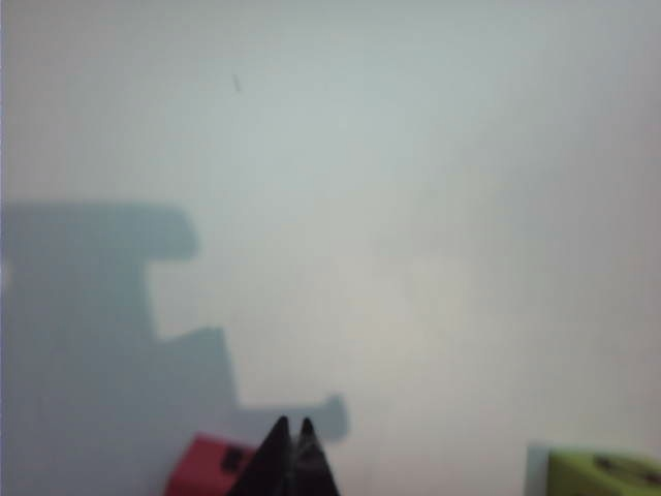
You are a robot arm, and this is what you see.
In this image, the depth of the point at (433, 163) is roughly 235 millimeters.
The point at (280, 288) is at a depth of 218 millimeters.
The distance from the camera to the point at (343, 99) is 235 millimeters.
The point at (620, 229) is at a depth of 242 millimeters.
The Euclidean distance from the point at (433, 163) to the point at (620, 229) measures 103 millimeters.
The point at (355, 462) lies at roughly 212 millimeters from the camera.
The camera is separated from the point at (52, 129) by 216 millimeters.
The distance from the point at (355, 462) to the point at (343, 99) is 172 millimeters.
